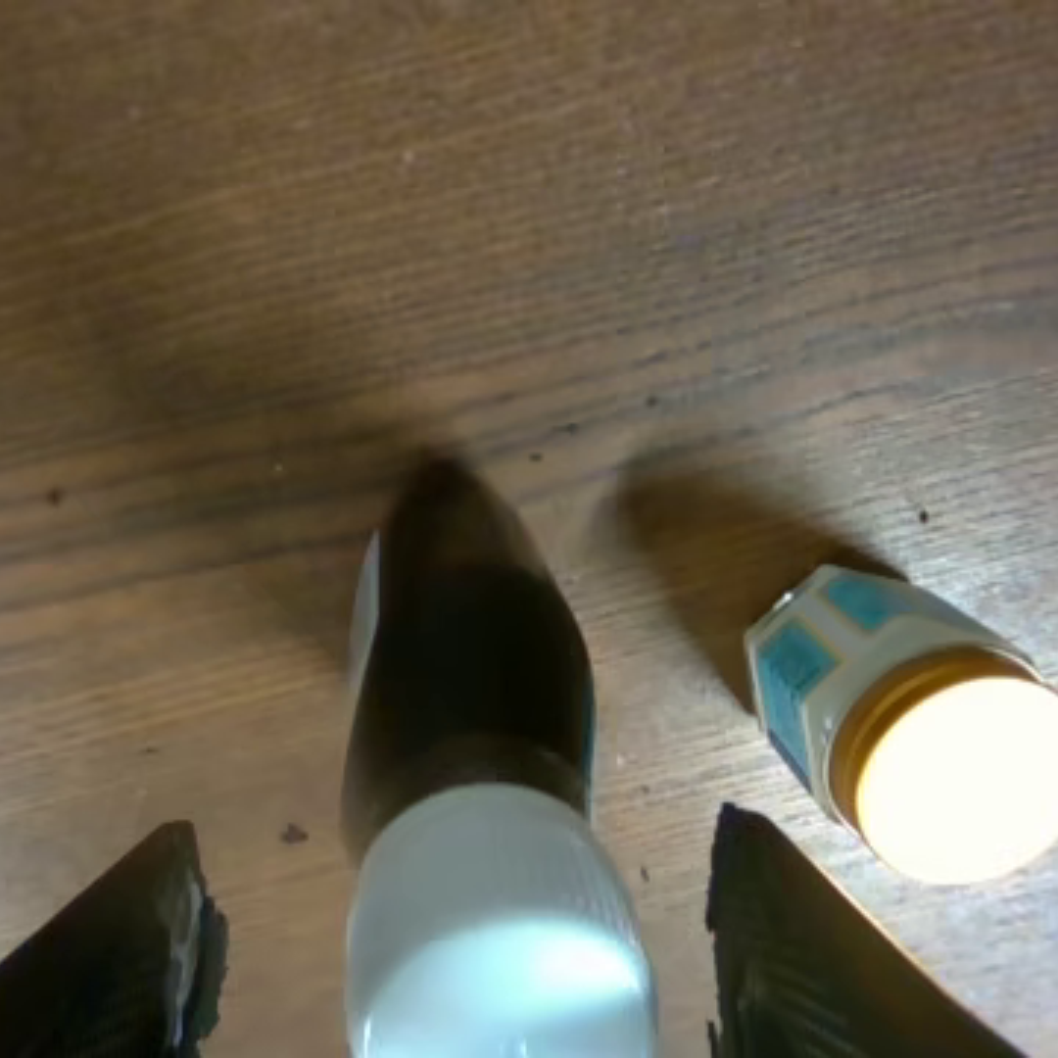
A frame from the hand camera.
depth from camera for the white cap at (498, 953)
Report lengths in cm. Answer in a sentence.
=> The distance between the lens and the white cap at (498, 953) is 8.3 cm.
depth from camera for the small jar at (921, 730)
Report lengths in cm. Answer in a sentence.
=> The distance between the lens and the small jar at (921, 730) is 15.0 cm.
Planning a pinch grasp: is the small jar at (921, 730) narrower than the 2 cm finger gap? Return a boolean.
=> false
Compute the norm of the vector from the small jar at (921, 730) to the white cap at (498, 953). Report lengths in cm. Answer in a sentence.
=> The straight-line distance between the small jar at (921, 730) and the white cap at (498, 953) is 9.9 cm.
